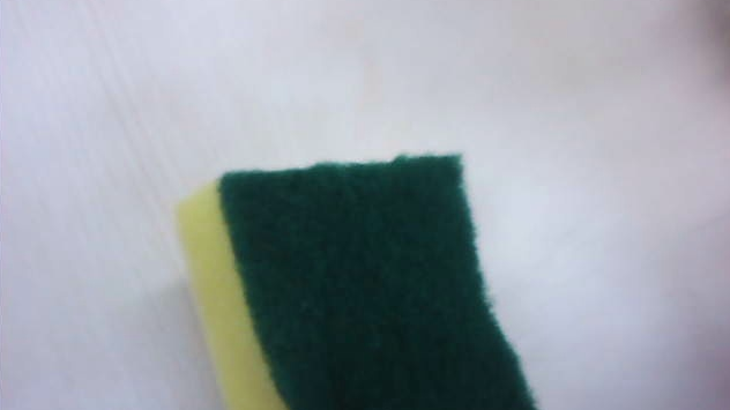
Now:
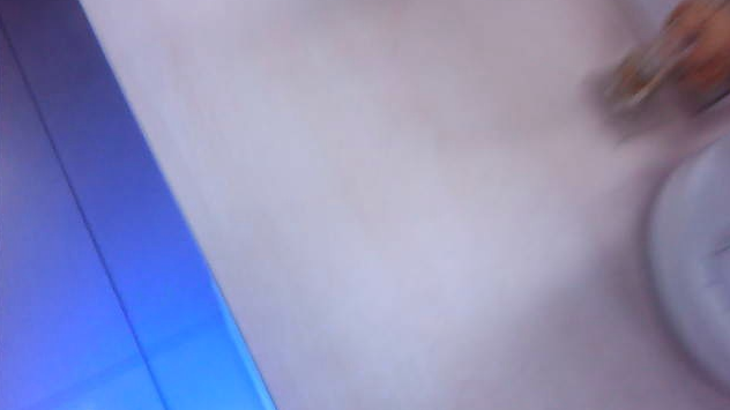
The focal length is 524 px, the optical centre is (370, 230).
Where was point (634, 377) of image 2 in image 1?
out of view
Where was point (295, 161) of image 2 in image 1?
[51, 127]
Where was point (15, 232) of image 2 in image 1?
out of view
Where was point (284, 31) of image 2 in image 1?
out of view
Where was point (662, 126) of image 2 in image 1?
out of view
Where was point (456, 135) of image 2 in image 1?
[404, 89]
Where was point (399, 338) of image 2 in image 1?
out of view
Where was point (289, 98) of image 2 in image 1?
[65, 3]
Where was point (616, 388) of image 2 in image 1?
out of view
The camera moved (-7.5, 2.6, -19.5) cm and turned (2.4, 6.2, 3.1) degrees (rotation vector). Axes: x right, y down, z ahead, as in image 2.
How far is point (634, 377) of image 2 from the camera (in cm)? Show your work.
Match in image 1: out of view, so can't triangulate
Depth by eye ≈ 36.0 cm
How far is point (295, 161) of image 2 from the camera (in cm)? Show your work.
Match in image 1: (51, 127)
Lens distortion: small
Without the rotation = (51, 127) rotated by (-2.4, -6.2, -3.1) degrees = (-35, 163)
Shift in x = -35 - 295 = -330 px
Pixels from centre = -35 - 370 = -405 px
Depth = (focal length * move right - pixels from centre * move ahead) / shift = (524 * (-7.5) - (-405) * (-19.5)) / (-330) = (-3930 - 7897.5) / (-330) = -11827.5 / (-330) = 35.8 cm
